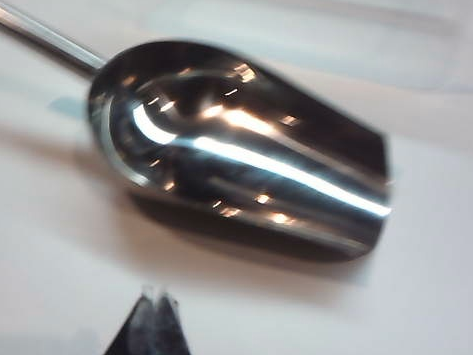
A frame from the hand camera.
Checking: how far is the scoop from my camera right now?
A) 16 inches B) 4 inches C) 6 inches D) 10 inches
D
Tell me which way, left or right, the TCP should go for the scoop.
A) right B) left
A
